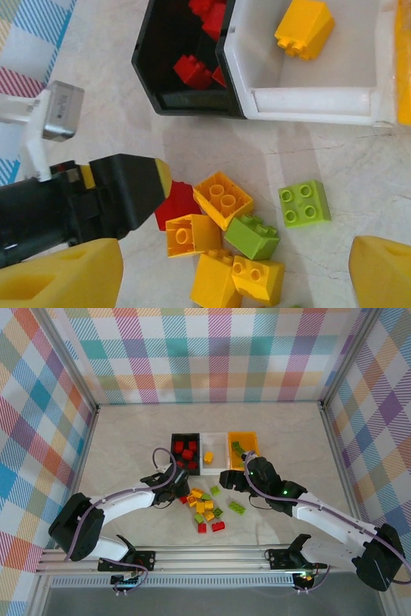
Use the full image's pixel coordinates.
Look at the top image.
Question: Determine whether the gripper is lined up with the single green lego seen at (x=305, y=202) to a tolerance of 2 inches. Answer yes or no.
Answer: no

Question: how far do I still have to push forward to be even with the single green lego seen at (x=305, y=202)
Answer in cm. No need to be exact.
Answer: About 12 centimetres.

